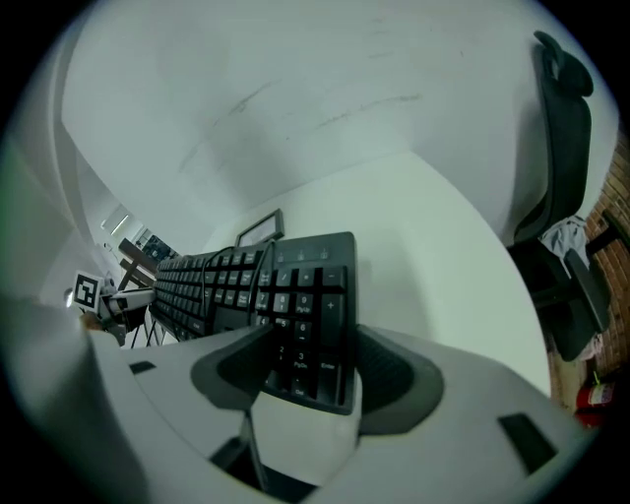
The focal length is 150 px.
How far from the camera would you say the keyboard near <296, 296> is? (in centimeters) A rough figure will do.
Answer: 11cm.
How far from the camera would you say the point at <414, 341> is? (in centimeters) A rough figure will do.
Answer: 7cm.
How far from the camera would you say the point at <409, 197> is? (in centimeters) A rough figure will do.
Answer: 23cm.
